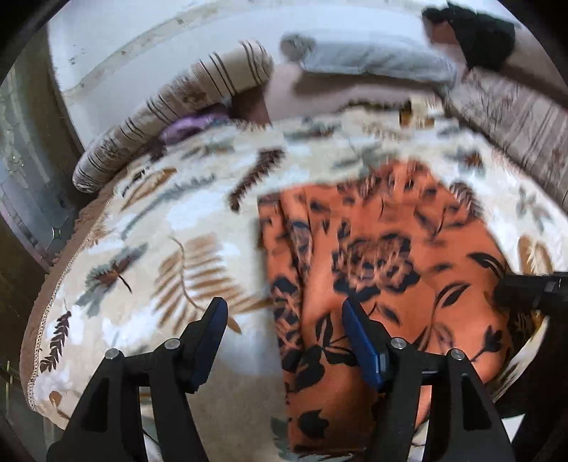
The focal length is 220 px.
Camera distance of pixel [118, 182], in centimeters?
51.0
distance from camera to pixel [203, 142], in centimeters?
54.1
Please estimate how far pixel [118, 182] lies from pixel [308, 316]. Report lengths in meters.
0.690
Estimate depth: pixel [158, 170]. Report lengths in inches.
19.2
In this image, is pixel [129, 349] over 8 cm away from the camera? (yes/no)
Yes.
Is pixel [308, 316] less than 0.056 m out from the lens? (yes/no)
No.
